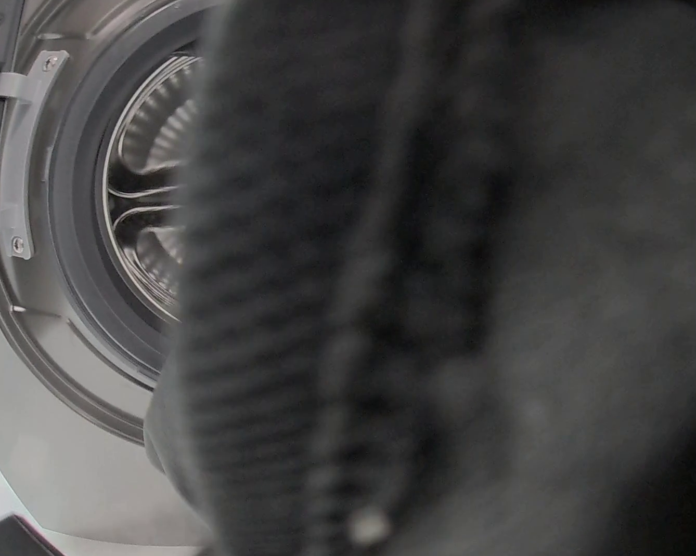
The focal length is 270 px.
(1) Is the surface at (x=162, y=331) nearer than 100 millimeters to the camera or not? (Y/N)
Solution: N
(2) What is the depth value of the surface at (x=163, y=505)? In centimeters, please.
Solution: The depth is 20.6 centimeters.
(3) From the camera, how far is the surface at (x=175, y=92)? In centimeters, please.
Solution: Maybe 34.2 centimeters.
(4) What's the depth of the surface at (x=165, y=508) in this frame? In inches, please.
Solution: 8.2 inches or so.
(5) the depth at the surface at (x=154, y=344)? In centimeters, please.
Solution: The camera is 18.2 centimeters from the surface at (x=154, y=344).
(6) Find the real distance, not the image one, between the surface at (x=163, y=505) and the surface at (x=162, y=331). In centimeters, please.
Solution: I'd say 20.7 centimeters.
